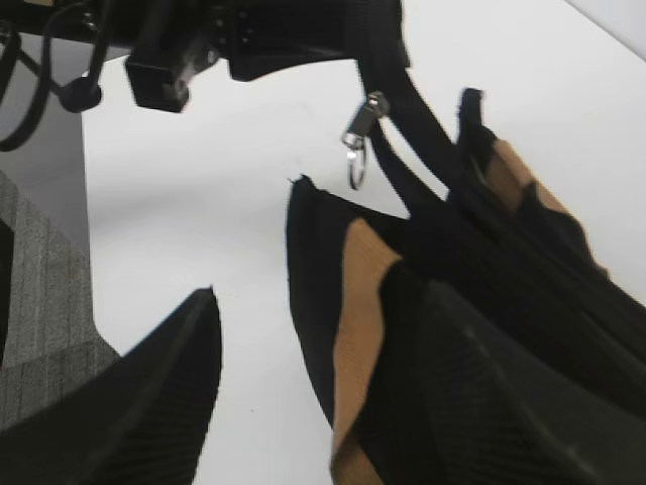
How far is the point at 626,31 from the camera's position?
494 mm

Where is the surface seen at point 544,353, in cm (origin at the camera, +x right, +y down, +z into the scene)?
(7.0, 4.1, 15.9)

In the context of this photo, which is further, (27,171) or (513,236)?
(27,171)

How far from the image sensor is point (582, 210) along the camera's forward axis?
39.1 cm

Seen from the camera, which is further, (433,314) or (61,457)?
(433,314)

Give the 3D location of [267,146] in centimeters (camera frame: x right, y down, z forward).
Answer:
(-5.8, -7.9, 50.1)

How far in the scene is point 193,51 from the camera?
0.195m

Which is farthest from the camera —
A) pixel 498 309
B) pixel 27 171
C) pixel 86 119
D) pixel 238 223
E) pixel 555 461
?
pixel 27 171

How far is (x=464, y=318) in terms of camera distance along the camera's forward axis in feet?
0.326

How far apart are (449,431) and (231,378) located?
0.957 ft

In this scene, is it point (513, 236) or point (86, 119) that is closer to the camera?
point (513, 236)

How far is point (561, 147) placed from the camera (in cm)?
43.0

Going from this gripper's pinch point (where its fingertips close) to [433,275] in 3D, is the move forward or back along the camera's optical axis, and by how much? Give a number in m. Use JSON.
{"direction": "forward", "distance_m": 0.066}

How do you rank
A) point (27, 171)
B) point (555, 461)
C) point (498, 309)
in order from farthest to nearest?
point (27, 171) → point (498, 309) → point (555, 461)

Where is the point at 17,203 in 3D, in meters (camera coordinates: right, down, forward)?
(-1.015, -0.068, 1.648)

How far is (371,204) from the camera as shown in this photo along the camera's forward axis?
43.5 centimetres

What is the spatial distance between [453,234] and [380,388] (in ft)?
0.303

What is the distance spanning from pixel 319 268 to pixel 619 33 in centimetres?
44.0

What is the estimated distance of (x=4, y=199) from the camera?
1673 mm

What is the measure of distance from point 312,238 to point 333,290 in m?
0.028

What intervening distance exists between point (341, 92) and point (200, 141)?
15.9 centimetres

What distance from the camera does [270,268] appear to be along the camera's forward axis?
417 mm

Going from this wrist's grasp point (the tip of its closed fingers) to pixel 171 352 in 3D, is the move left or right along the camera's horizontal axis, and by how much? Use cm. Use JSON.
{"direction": "left", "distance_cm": 2.6}

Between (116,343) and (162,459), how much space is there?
35.5 centimetres

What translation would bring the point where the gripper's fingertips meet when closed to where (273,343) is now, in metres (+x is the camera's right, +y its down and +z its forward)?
(-0.039, 0.065, 0.256)

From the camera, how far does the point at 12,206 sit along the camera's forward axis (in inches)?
64.80

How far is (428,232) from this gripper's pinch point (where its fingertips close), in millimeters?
85
